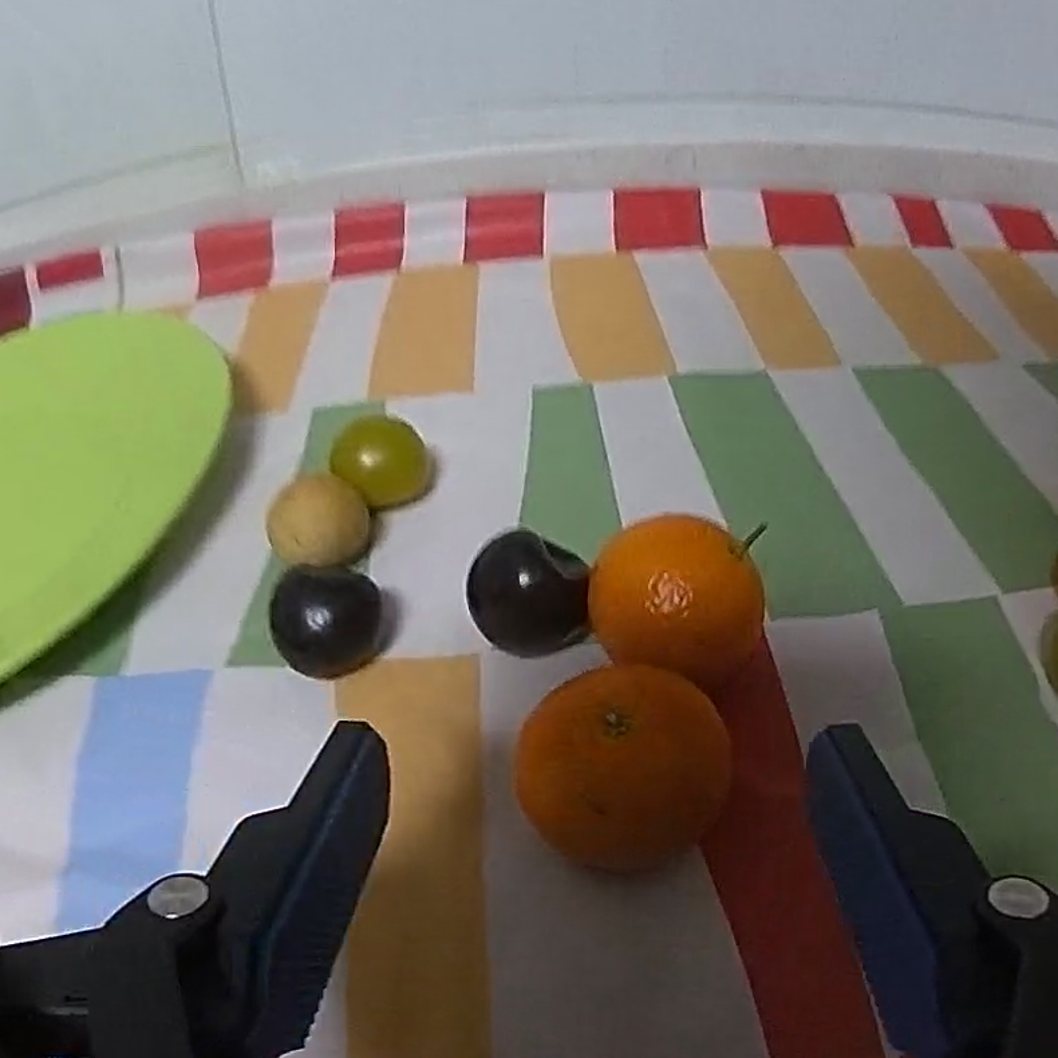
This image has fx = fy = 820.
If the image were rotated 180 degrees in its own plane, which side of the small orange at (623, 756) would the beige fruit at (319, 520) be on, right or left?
Right

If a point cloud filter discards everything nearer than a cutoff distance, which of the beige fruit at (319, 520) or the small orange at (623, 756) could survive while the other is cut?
The beige fruit

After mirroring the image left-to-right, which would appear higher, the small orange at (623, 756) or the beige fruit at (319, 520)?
The beige fruit

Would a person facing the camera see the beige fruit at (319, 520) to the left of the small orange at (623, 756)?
No

